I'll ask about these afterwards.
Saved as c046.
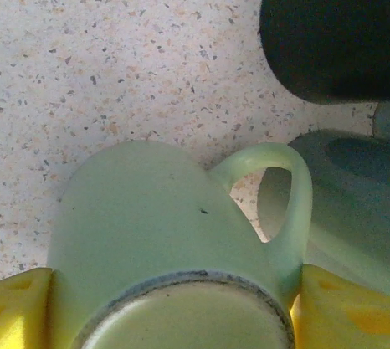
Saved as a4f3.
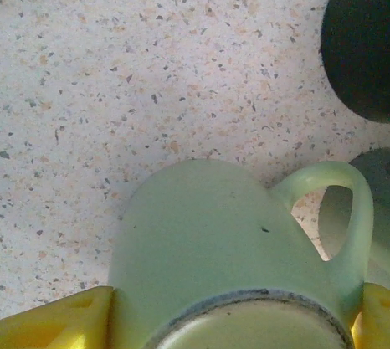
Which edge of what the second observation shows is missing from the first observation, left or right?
Left
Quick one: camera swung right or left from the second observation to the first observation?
Right
